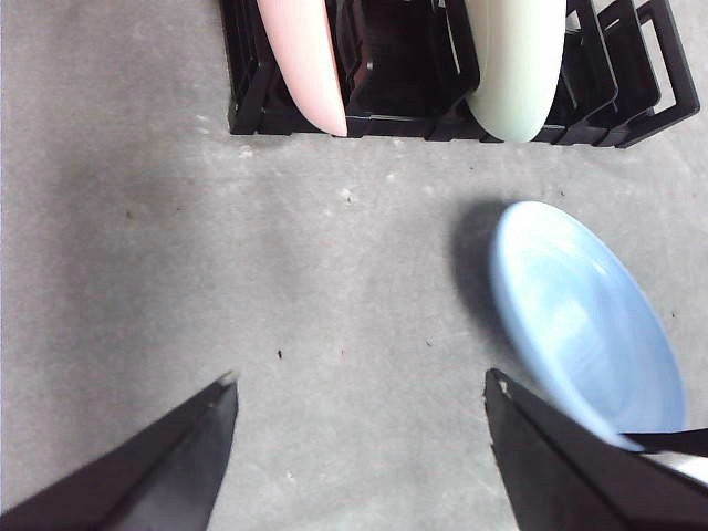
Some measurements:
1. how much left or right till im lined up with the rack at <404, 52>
Right 33 mm.
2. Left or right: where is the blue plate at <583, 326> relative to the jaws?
Right.
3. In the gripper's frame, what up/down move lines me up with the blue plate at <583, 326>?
Down 119 mm.
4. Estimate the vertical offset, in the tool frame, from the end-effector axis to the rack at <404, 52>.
Up 90 mm.
